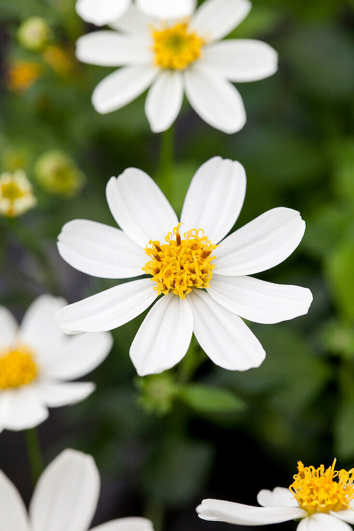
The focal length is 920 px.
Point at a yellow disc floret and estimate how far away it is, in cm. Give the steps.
Location: (180, 262)
Endpoints: (151, 279), (212, 244)
Apparent span = √((212 - 151)² + (279 - 244)²) = 70 px
True span ≈ 1.2 cm
Depth = focal length · true span / apparent span = 920 · 1.2 / 70 = 15.8 cm
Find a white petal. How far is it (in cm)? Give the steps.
Location: (247, 513)
Endpoints: (196, 510), (305, 514)
Apparent span = √((305 - 196)² + (514 - 510)²) = 109 px
True span ≈ 1.6 cm
Depth = focal length · true span / apparent span = 920 · 1.6 / 109 = 13.5 cm
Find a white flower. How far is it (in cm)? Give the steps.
Location: (185, 269)
Endpoints: (62, 256), (308, 290)
Apparent span = √((308 - 62)² + (290 - 256)²) = 248 px
True span ≈ 4.3 cm
Depth = focal length · true span / apparent span = 920 · 4.3 / 248 = 16.0 cm
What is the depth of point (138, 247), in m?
0.163
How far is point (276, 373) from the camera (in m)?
0.198
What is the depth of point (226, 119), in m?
0.192
